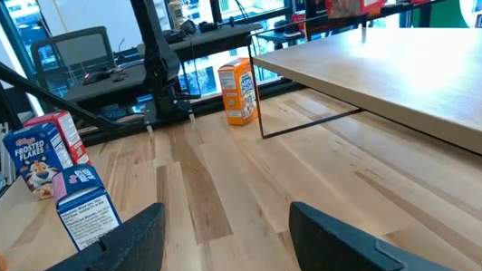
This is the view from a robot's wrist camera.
Compared with the orange box at column 235, row 72, which side is the red box at column 59, row 118 on in the image, left or right?

left

In this photo, with respect to the blue cereal box at column 85, row 208, does the orange box at column 235, row 72 appear left or right?

right

width of the orange box at column 235, row 72 more than 40 mm?

yep

Should the blue cereal box at column 85, row 208 go down or up in the frame in order to reach the orange box at column 235, row 72?

up

